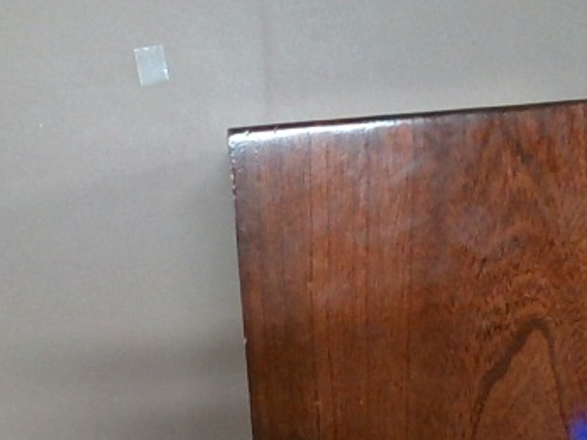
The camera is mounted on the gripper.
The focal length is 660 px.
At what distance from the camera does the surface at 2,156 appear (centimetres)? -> Approx. 52.9 centimetres.
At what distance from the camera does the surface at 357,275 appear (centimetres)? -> Approx. 35.8 centimetres.
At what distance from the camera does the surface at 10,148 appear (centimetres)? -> Approx. 52.9 centimetres.
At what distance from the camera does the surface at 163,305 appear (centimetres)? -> Approx. 54.7 centimetres.
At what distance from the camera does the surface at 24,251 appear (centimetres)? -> Approx. 53.4 centimetres.
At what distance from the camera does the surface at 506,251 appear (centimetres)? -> Approx. 36.4 centimetres.
